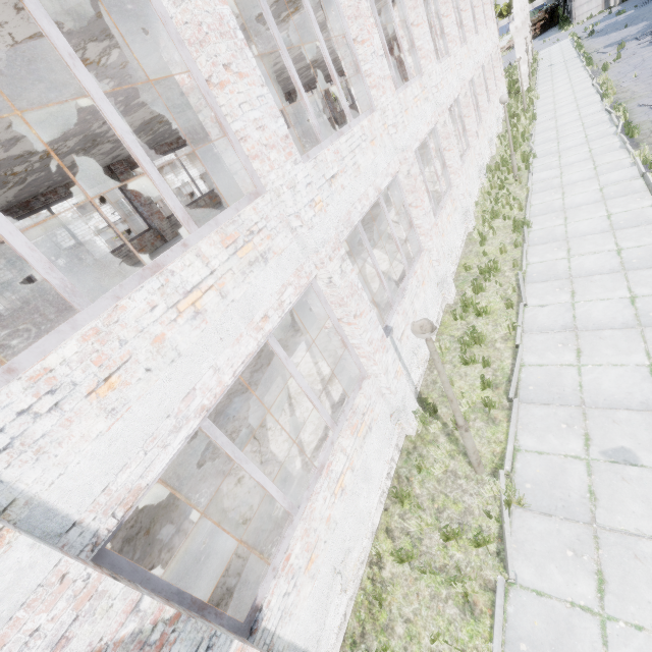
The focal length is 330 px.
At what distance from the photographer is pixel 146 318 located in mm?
2865

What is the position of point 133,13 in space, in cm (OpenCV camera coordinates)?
(-249, -406, 423)

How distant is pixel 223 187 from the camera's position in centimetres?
1614

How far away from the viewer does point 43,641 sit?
6.70ft

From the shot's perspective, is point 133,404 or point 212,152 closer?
point 133,404

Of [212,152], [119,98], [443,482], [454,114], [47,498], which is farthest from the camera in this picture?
[212,152]

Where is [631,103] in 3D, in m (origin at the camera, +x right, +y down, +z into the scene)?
(14.09, -10.28, 15.05)

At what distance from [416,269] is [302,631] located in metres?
7.12

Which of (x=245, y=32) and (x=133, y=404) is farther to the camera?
(x=245, y=32)

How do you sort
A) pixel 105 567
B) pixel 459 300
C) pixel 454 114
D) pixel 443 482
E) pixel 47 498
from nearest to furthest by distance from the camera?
pixel 47 498
pixel 105 567
pixel 443 482
pixel 459 300
pixel 454 114

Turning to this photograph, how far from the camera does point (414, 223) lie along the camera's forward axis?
27.7ft

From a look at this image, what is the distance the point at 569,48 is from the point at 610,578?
47.2 m

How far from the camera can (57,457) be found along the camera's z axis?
232cm

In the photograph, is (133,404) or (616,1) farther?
(616,1)

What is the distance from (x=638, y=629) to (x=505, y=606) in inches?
51.8

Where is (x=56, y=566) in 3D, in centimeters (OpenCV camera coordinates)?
(-175, 156, 212)

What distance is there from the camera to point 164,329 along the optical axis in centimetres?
299

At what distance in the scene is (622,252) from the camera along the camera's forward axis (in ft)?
26.6

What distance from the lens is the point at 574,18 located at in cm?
4344

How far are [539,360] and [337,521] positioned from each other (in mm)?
5199

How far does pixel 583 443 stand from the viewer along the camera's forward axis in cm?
526

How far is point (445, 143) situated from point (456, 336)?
22.6ft

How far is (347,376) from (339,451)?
2447mm
